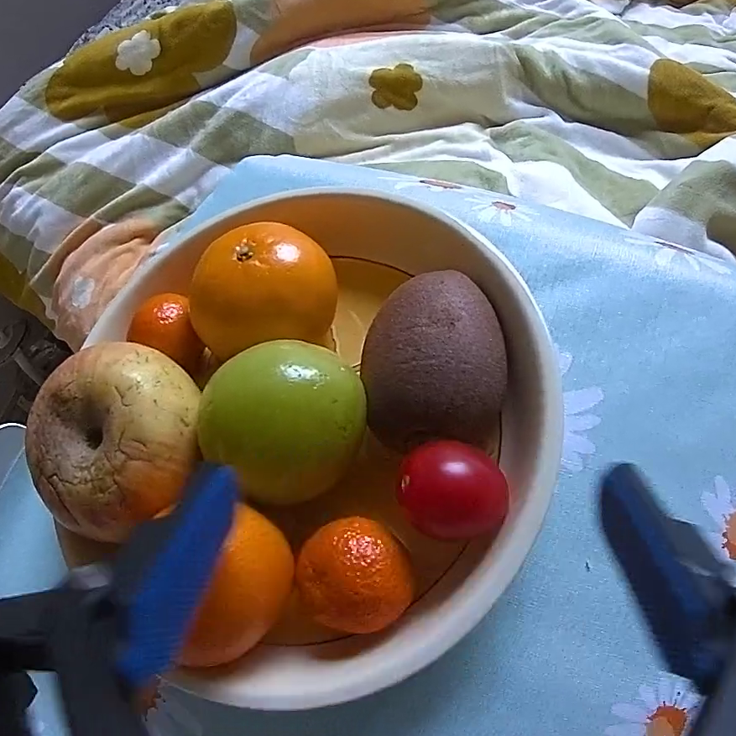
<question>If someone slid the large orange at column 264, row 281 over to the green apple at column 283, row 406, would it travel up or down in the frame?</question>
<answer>down</answer>
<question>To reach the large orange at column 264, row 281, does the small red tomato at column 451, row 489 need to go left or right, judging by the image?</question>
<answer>left</answer>
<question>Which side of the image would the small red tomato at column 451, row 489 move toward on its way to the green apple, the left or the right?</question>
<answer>left</answer>
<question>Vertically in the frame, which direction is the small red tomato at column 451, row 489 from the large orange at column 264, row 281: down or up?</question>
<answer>down</answer>
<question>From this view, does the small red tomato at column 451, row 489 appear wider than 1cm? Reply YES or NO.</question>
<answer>YES</answer>
